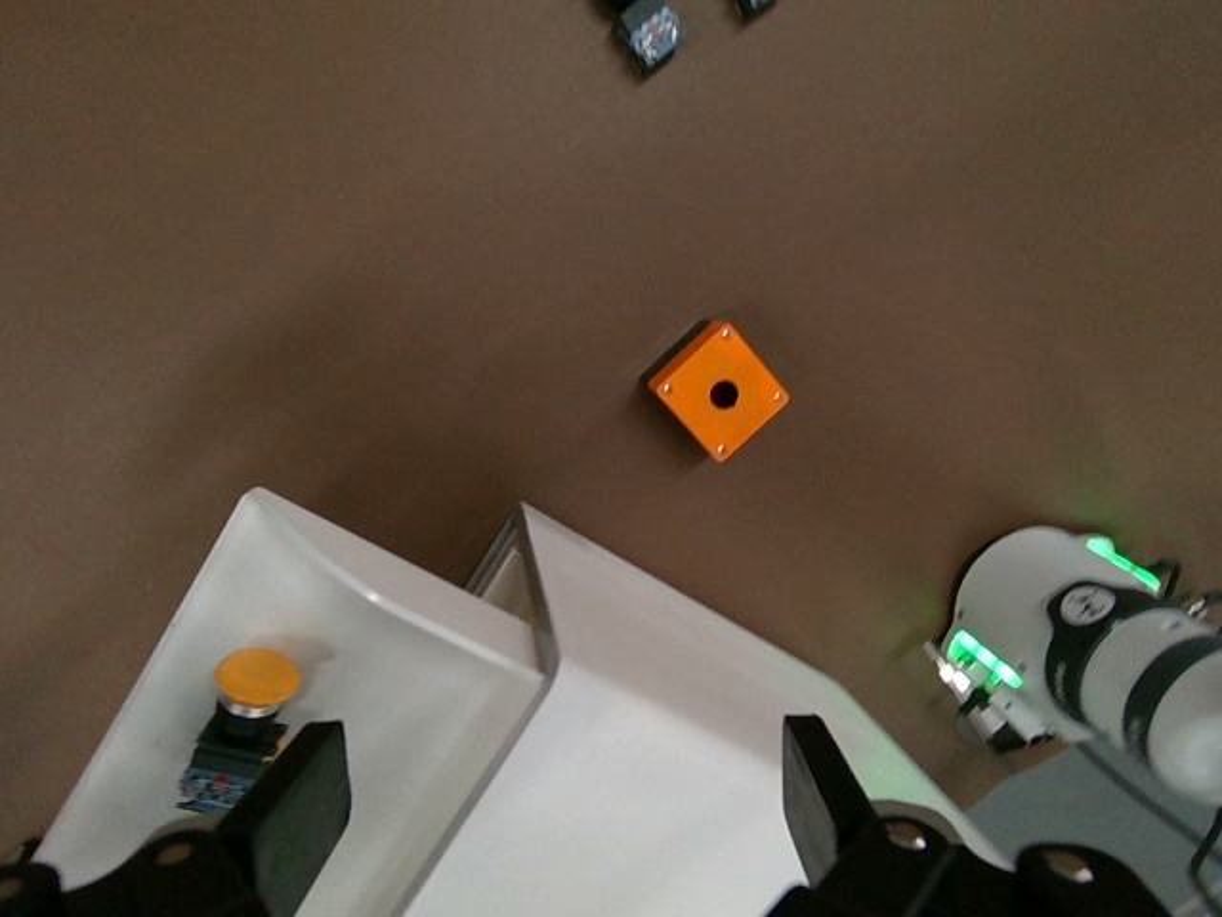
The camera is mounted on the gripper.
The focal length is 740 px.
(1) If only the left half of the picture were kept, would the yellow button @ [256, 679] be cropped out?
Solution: No.
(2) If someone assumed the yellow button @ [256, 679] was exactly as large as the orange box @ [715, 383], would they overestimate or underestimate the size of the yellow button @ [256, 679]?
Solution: Overestimate.
